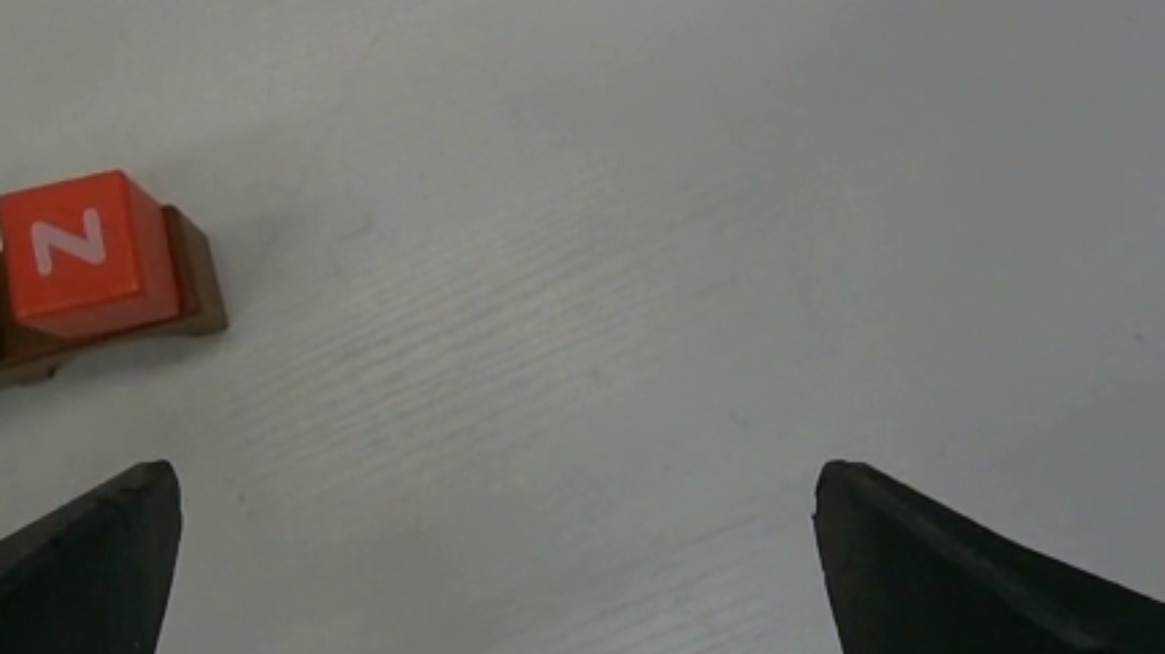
Input: If the two vertical halves of the frame changed places, would the red-orange cube near (x=87, y=239) be found to the left of the centre line?
Output: no
Input: In a per-half count of items, which half's total, right or left, does the red-orange cube near (x=87, y=239) add to?
Output: left
